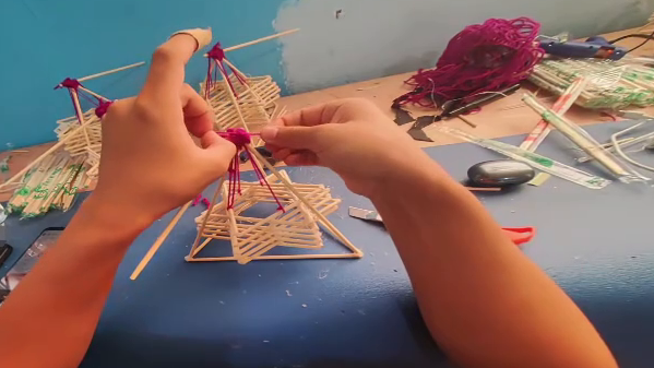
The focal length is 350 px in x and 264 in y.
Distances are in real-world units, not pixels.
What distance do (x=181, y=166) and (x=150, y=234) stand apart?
24.9 cm

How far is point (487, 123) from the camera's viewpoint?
2.016ft

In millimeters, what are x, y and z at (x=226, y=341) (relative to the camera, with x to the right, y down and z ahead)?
(-92, 202, 301)

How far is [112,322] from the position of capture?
1.046ft

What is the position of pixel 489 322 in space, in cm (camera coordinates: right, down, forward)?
(11.2, 13.1, 26.9)

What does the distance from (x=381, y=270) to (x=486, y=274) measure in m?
0.10

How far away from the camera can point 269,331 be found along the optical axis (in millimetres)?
304

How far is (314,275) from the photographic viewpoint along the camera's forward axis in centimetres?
34.7

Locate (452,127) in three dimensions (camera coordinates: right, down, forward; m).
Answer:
(0.167, -0.098, 0.605)

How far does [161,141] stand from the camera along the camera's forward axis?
206 mm

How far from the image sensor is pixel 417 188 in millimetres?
268

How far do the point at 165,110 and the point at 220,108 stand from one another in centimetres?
39.4

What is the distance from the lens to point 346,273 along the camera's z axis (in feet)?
1.15

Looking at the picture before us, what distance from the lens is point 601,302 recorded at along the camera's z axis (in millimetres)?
348

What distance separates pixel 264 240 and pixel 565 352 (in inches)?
9.50

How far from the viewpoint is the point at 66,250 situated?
0.20 m
